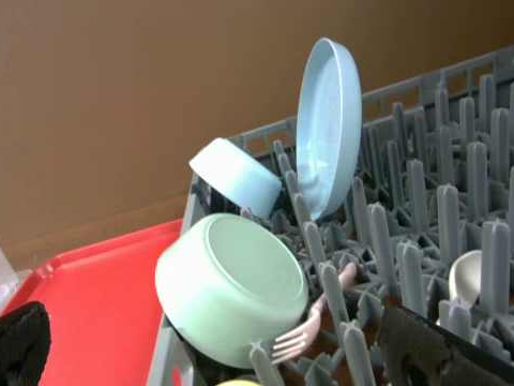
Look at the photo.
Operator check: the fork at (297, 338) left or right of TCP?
Right.

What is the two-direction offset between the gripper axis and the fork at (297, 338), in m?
0.052 m to the right; 0.103 m down.

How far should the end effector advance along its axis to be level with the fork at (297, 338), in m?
Around 0.088 m.

